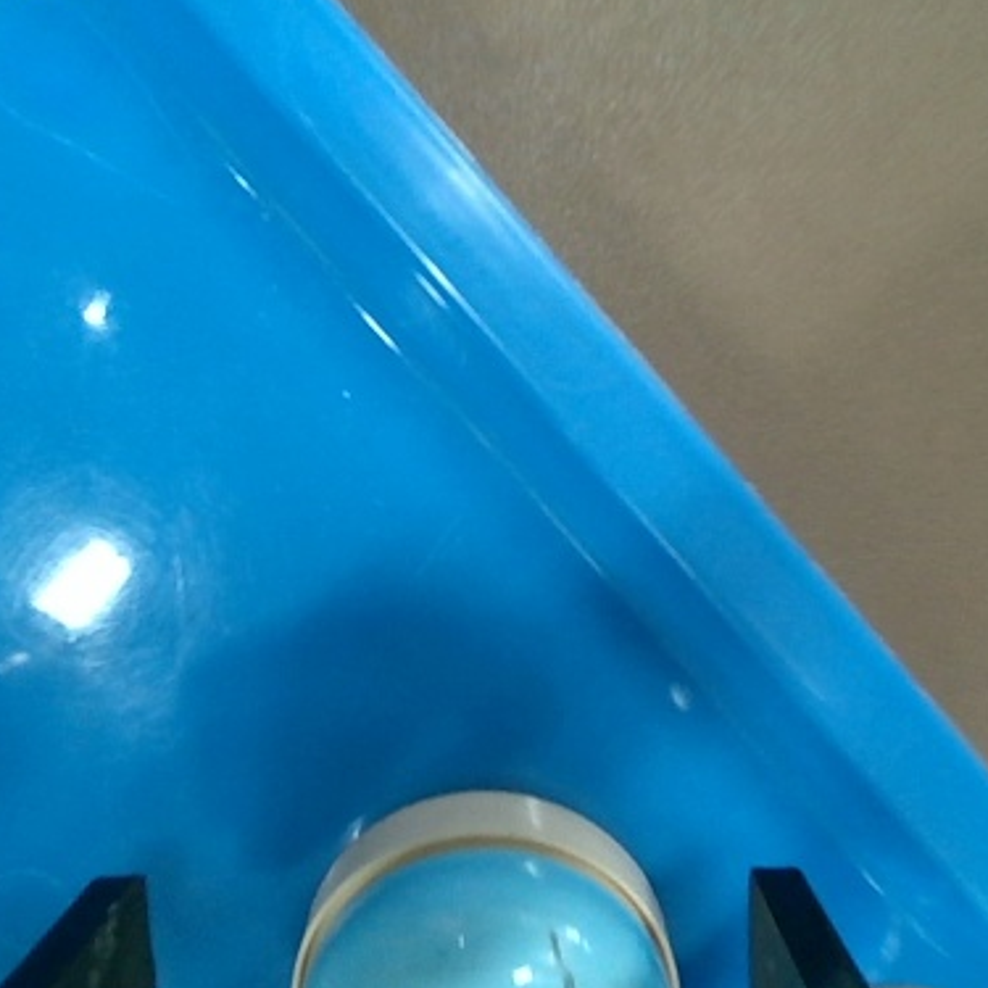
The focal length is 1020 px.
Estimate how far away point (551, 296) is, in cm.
13.3
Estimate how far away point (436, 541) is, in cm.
16.6
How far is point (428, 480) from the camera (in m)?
0.165
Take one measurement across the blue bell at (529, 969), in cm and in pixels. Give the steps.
Actual span ~ 5.9 cm
Endpoints: (296, 969), (675, 969)
Span in the image = 675 - 296 = 379 px
